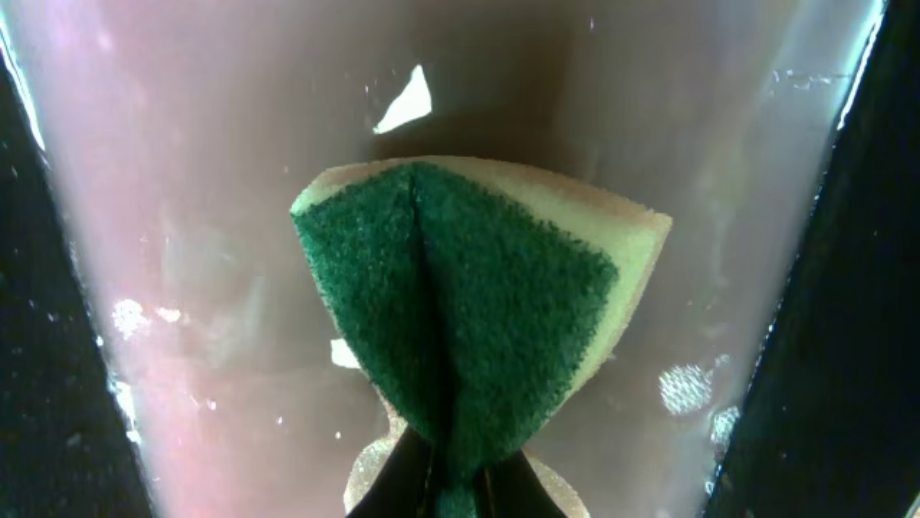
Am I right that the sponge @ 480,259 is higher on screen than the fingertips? Yes.
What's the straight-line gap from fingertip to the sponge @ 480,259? 0.042 m.
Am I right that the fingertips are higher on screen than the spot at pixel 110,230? No.
